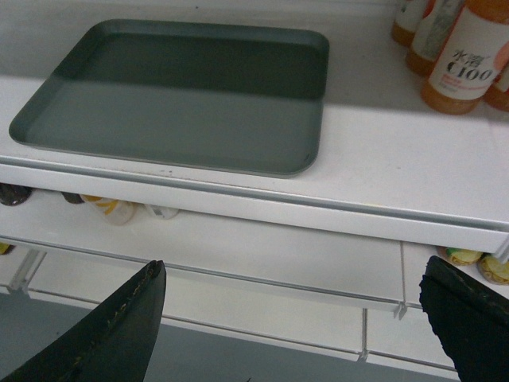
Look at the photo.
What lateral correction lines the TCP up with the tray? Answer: About 8.2 cm to the left.
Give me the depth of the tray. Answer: The camera is 39.0 cm from the tray.
